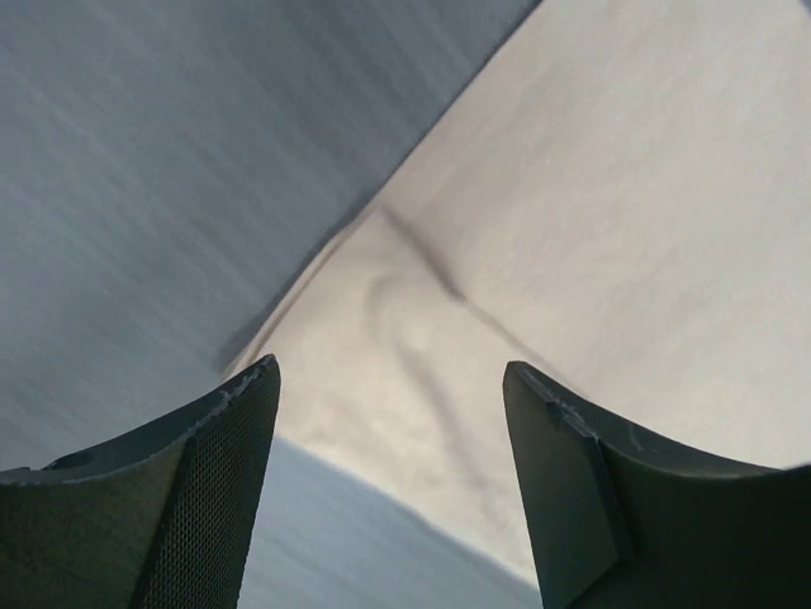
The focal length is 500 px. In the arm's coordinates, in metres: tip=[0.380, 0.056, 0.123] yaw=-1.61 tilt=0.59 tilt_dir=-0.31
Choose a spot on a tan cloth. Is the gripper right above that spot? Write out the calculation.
Tan cloth: pixel (598, 222)
Going straight down, the gripper lands at: (359, 279)
Error right in the picture ≈ 0.126 m
Error up in the picture ≈ 0.026 m
Picture right, in the arm's axes = (cos(yaw), sin(yaw)) = (cos(-1.61), sin(-1.61)) = (-0.039, -0.999)
Picture up, in the arm's axes = (-sin(yaw), cos(yaw)) = (0.999, -0.039)
Move = error right * picture right + error up * picture up = 0.126 * (-0.039, -0.999) + 0.026 * (0.999, -0.039) = (0.021, -0.127) m
New position = tip + move = (0.380, 0.056) + (0.021, -0.127) = (0.401, -0.071) m
Distance to move = sqrt(0.021^2 + (-0.127)^2) = 0.129 m
Lined up (within 0.02 m)? 0.129 >= 0.02, so no
